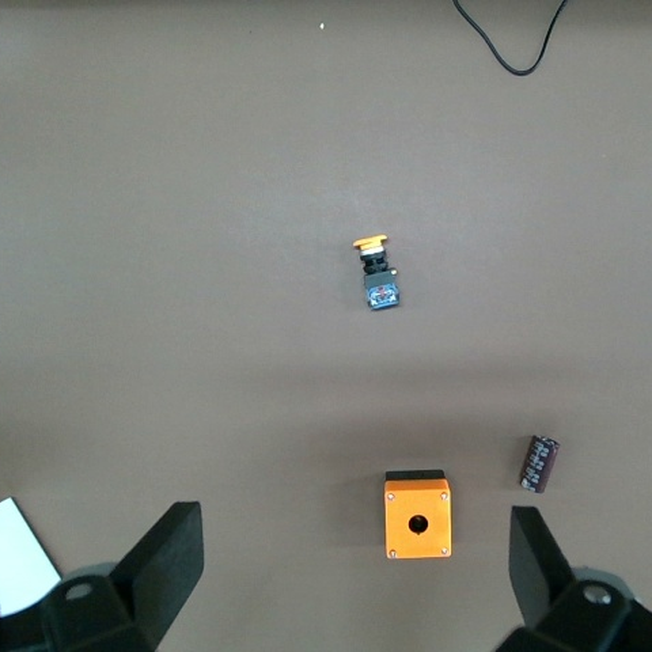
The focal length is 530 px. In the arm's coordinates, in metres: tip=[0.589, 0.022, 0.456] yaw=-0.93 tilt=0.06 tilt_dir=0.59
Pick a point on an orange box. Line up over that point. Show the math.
Orange box: at (417, 516)
Going straight down, the gripper lands at: (382, 355)
Error right in the picture: about 0.038 m
Error up in the picture: about -0.177 m
Picture right, in the arm's axes = (cos(yaw), sin(yaw)) = (cos(-0.93), sin(-0.93)) = (0.598, -0.802)
Picture up, in the arm's axes = (-sin(yaw), cos(yaw)) = (0.802, 0.598)
Move = error right * picture right + error up * picture up = 0.038 * (0.598, -0.802) + (-0.177) * (0.802, 0.598) = (-0.119, -0.136) m
New position = tip + move = (0.589, 0.022) + (-0.119, -0.136) = (0.470, -0.114) m
Distance to move = sqrt((-0.119)^2 + (-0.136)^2) = 0.181 m
Lined up already (within 0.02 m)? 0.181 >= 0.02, so no
